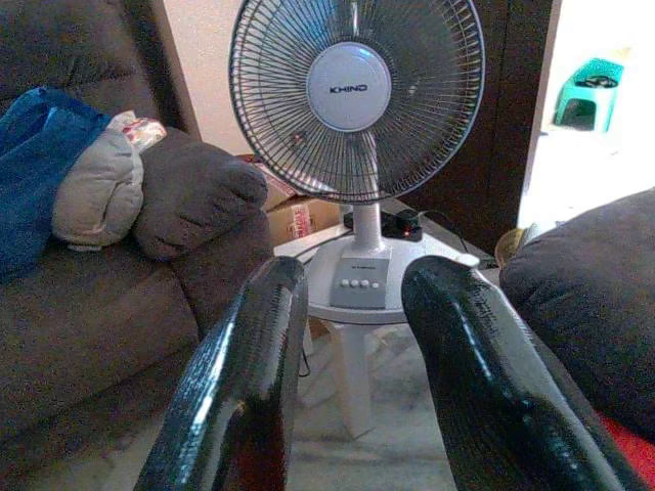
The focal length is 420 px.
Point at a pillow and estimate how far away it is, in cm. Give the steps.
Position in the image: (98, 199)
Edges: (76, 245), (128, 142)
Apparent span = sqrt((128 - 76)^2 + (245 - 142)^2) = 115 px
Physical span: about 23.4 cm
Depth = focal length * physical span / apparent span = 420 * 23.4 / 115 = 85.5 cm
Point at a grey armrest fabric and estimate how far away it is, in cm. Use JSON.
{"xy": [201, 191], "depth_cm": 80.1}
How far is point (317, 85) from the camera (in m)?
0.50
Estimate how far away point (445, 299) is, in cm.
7.7
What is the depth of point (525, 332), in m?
0.07
